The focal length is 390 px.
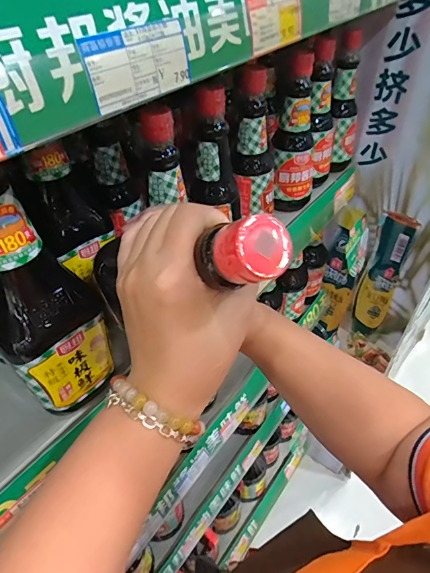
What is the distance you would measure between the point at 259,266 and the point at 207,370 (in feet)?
0.245

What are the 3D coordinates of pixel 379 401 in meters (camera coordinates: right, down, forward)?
(0.153, 0.107, 0.363)

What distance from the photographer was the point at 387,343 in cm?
92.3

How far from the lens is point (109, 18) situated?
0.696ft

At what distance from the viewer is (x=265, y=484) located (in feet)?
3.898

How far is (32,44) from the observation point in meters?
0.184

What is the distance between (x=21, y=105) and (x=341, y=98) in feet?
1.852

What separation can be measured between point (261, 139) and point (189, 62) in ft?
0.767

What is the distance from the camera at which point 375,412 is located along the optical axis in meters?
0.357

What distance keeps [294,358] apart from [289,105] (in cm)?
35.0

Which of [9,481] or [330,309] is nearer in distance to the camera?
[9,481]

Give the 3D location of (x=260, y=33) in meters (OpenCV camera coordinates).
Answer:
(0.035, -0.198, 0.306)

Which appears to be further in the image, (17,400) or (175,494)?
(175,494)

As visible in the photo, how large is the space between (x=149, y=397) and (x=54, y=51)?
0.188 m

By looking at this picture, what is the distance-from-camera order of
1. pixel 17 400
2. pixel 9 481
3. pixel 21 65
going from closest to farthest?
pixel 21 65
pixel 9 481
pixel 17 400

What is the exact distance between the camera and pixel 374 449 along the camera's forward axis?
14.10 inches

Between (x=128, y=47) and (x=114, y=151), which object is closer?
(x=128, y=47)

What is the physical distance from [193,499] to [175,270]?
84.4 centimetres

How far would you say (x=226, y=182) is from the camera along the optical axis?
0.455m

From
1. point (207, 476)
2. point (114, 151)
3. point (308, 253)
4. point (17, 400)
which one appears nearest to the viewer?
point (17, 400)

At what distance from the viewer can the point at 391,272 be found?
0.817 metres

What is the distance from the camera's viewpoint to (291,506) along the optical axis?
1.185 meters

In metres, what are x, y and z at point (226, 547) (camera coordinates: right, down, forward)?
(0.033, 0.727, 1.092)
